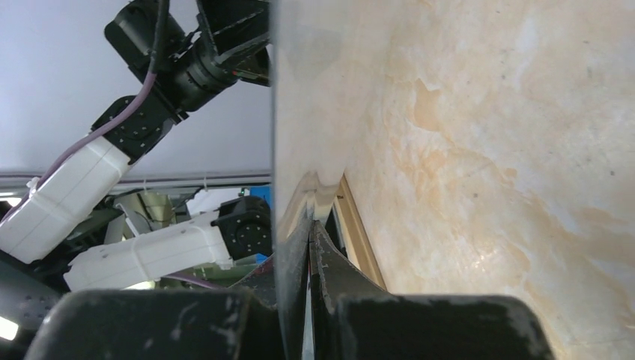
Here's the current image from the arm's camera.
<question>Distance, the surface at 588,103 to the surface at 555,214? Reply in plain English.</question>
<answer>My estimate is 40 millimeters.</answer>
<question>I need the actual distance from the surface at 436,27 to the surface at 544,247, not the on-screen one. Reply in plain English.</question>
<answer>About 131 millimeters.</answer>
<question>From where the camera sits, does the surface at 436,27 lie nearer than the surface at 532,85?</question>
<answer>No.</answer>
